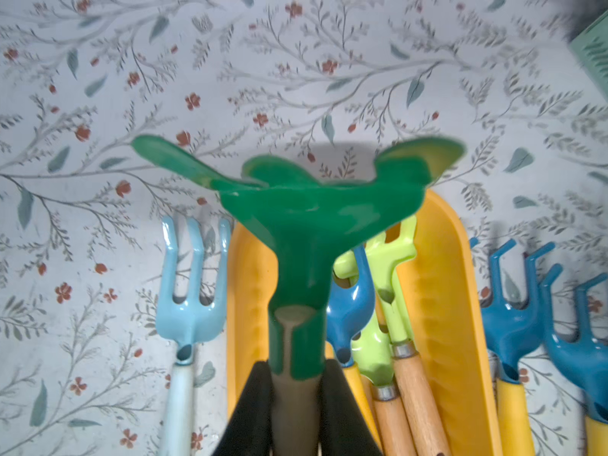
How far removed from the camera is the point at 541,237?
244 millimetres

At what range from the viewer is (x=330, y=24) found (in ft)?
0.909

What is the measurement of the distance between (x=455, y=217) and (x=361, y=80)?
0.167m

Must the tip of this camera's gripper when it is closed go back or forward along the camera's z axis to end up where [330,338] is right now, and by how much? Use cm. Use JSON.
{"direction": "forward", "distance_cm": 11.7}

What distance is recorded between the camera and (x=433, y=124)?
26.1cm

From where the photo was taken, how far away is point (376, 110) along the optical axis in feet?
0.861

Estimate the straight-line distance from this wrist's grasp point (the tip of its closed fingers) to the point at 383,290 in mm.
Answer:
144

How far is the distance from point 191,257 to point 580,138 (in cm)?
38.9

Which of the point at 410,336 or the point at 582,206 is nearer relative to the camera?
the point at 410,336

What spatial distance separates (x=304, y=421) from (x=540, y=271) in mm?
268

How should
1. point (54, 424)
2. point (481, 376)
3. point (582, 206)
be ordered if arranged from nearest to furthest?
point (481, 376) < point (54, 424) < point (582, 206)

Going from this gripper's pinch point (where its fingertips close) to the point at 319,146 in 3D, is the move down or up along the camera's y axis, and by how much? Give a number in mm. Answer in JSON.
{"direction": "up", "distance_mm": 127}

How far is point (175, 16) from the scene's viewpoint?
0.904 feet

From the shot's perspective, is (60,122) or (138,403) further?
(60,122)

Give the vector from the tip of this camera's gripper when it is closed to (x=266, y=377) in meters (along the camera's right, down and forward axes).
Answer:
(-0.008, -0.006, -0.014)

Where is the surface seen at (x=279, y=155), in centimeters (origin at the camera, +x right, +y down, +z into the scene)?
(-2.5, -6.7, 25.4)

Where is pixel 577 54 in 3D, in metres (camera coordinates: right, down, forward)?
(0.277, -0.166, 0.273)

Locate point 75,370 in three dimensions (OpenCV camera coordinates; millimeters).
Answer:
(-204, 119, 218)

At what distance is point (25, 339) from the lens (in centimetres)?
22.1

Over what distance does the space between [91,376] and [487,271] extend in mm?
364

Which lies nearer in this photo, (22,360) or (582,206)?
(22,360)

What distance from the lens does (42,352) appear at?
8.63 inches

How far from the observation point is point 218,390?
8.62 inches

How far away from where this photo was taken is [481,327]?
0.171 m

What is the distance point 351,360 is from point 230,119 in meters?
0.238

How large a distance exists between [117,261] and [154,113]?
0.144 meters

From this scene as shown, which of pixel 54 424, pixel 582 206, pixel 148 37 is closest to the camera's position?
pixel 54 424
